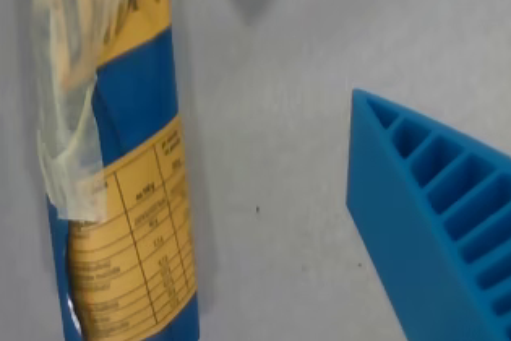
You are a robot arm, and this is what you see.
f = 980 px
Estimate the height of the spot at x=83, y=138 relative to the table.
Its height is 34 millimetres.
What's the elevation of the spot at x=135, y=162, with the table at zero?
It's 26 millimetres up.
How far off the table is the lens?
It's 236 millimetres up.
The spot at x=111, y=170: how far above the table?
Its height is 31 millimetres.
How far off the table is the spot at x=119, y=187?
Its height is 31 millimetres.
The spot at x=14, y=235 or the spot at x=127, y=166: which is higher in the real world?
The spot at x=127, y=166 is higher.
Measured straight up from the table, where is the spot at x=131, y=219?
Its height is 30 millimetres.
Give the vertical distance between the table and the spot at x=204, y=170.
Its height is 0 millimetres.
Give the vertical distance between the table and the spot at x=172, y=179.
Its height is 17 millimetres.
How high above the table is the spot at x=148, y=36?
It's 16 millimetres up.
